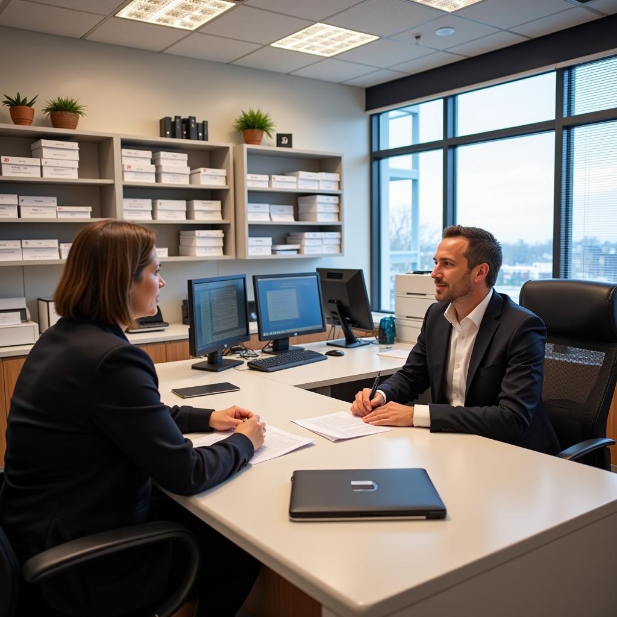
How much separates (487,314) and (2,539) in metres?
1.60

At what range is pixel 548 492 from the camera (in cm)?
143

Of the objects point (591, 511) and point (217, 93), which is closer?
point (591, 511)

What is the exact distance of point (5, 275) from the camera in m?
4.03

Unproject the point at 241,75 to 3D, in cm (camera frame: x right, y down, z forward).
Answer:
(-53, -187, 495)

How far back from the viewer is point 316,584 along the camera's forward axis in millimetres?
1070

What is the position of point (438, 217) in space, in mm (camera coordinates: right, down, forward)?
(1110, -780, 5301)

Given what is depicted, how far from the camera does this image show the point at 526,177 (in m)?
4.59

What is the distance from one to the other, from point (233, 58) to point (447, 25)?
1.64 m

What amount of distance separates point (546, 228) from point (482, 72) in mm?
1293

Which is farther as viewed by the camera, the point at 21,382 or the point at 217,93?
the point at 217,93

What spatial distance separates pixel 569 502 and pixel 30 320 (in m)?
3.63

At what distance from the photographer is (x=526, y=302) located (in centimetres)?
249

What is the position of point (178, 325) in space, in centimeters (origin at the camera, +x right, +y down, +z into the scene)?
(-98, 12, 466)

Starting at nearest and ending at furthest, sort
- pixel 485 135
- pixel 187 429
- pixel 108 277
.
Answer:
pixel 108 277 < pixel 187 429 < pixel 485 135

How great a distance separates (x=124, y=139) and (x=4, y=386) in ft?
5.80

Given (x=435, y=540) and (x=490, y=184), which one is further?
(x=490, y=184)

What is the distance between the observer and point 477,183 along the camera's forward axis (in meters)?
4.96

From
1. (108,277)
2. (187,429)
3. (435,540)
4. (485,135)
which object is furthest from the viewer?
(485,135)

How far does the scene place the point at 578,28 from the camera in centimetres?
405

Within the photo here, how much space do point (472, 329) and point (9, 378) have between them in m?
2.66

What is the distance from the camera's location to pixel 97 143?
432 cm

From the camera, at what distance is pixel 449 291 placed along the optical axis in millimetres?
2238
